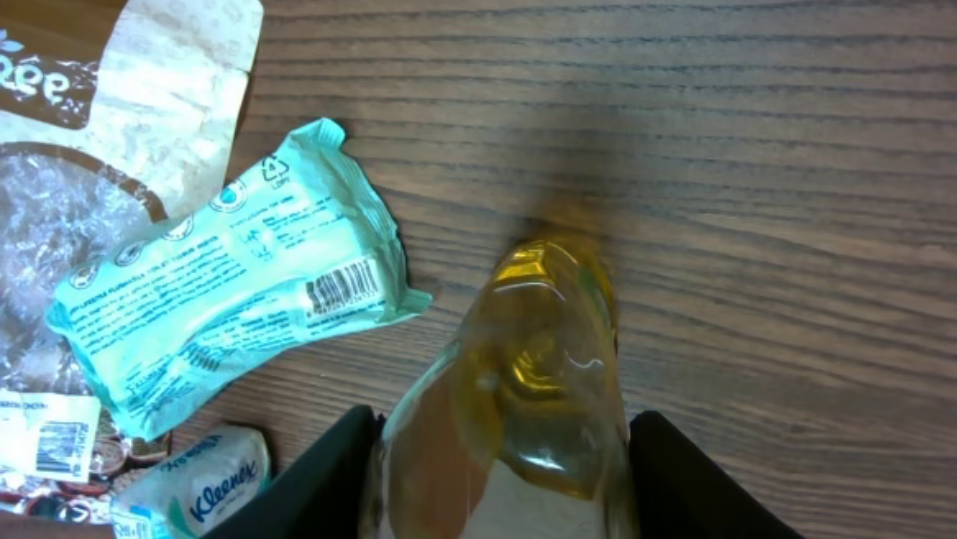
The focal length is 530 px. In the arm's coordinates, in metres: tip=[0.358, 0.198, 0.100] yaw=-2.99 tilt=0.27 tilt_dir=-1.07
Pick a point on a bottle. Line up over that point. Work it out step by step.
Bottle: at (498, 464)
Going straight down, the gripper lands at: (519, 436)
Gap right in the image ≈ -0.002 m
Gap up in the image ≈ 0.003 m
Image right, in the arm's axes = (cos(yaw), sin(yaw)) = (cos(-2.99), sin(-2.99)) = (-0.989, -0.151)
Image up, in the arm's axes = (-sin(yaw), cos(yaw)) = (0.151, -0.989)
Move = gap right * image right + gap up * image up = -0.002 * (-0.989, -0.151) + 0.003 * (0.151, -0.989) = (0.002, -0.003) m
New position = tip + move = (0.358, 0.198) + (0.002, -0.003) = (0.360, 0.195) m
Length of the move = sqrt(0.002^2 + (-0.003)^2) = 0.004 m
Lined up before the move (within 0.02 m)? 0.004 < 0.02, so yes
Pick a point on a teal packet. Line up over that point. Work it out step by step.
Teal packet: at (268, 275)
Going straight down, the gripper lands at: (519, 436)
Gap right in the image ≈ -0.096 m
Gap up in the image ≈ 0.007 m
Image right, in the arm's axes = (cos(yaw), sin(yaw)) = (cos(-2.99), sin(-2.99)) = (-0.989, -0.151)
Image up, in the arm's axes = (-sin(yaw), cos(yaw)) = (0.151, -0.989)
Move = gap right * image right + gap up * image up = -0.096 * (-0.989, -0.151) + 0.007 * (0.151, -0.989) = (0.096, 0.008) m
New position = tip + move = (0.358, 0.198) + (0.096, 0.008) = (0.454, 0.206) m
Length of the move = sqrt(0.096^2 + 0.008^2) = 0.096 m
Lined up before the move (within 0.02 m)? 0.096 >= 0.02, so no
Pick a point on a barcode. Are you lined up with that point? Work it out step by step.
Barcode: at (345, 286)
Going straight down, the gripper lands at: (519, 436)
Gap right in the image ≈ -0.071 m
Gap up in the image ≈ 0.002 m
Image right, in the arm's axes = (cos(yaw), sin(yaw)) = (cos(-2.99), sin(-2.99)) = (-0.989, -0.151)
Image up, in the arm's axes = (-sin(yaw), cos(yaw)) = (0.151, -0.989)
Move = gap right * image right + gap up * image up = -0.071 * (-0.989, -0.151) + 0.002 * (0.151, -0.989) = (0.071, 0.009) m
New position = tip + move = (0.358, 0.198) + (0.071, 0.009) = (0.429, 0.207) m
Length of the move = sqrt(0.071^2 + 0.009^2) = 0.072 m
Lined up (within 0.02 m)? 0.072 >= 0.02, so no
